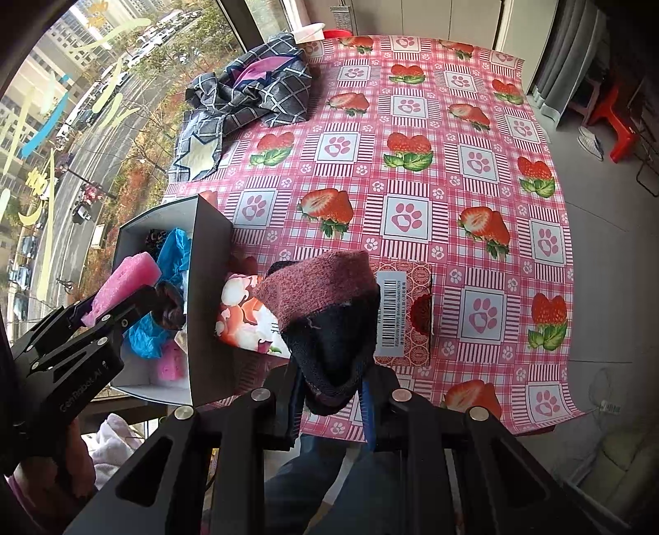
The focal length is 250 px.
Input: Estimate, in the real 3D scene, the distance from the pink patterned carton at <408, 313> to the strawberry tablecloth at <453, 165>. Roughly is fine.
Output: 31 cm.
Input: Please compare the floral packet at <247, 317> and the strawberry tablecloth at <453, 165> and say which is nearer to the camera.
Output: The floral packet.
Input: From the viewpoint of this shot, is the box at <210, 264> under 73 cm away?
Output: Yes.
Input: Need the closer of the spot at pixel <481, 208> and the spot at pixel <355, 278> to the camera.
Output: The spot at pixel <355, 278>.
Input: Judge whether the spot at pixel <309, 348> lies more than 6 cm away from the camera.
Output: Yes.
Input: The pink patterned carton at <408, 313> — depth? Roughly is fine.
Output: 18 cm.
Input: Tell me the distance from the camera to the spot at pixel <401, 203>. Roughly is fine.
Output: 35 cm.
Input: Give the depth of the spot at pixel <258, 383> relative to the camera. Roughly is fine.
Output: 33 cm.
